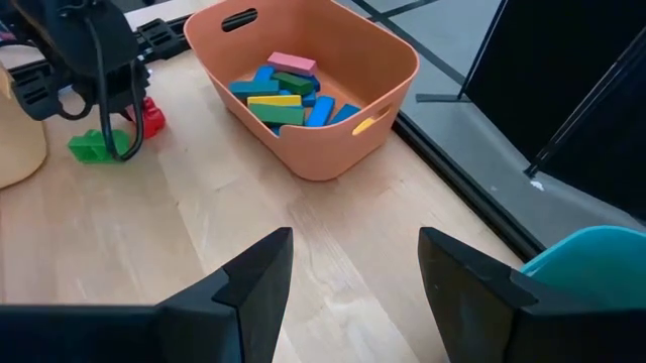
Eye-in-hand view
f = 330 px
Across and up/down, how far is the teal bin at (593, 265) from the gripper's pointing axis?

right by 8.3 in, down by 4.0 in

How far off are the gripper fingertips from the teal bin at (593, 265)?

10.5 in

